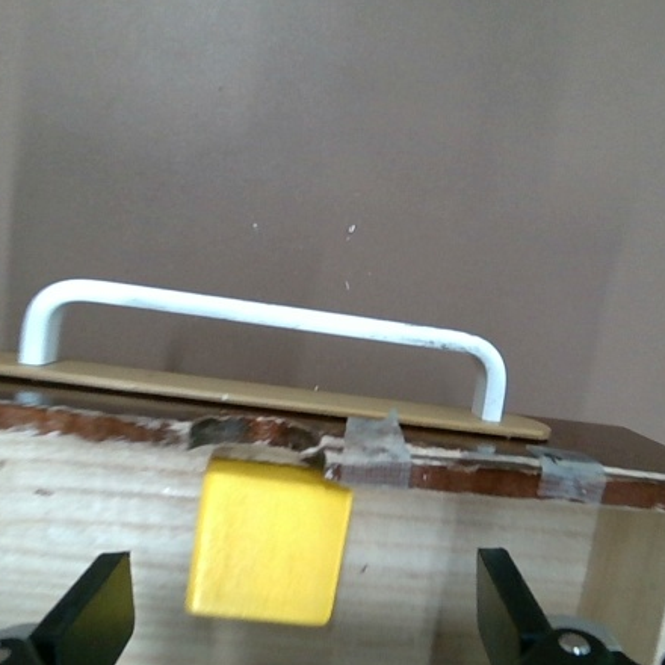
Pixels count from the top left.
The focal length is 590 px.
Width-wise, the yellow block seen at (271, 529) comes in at 47mm.
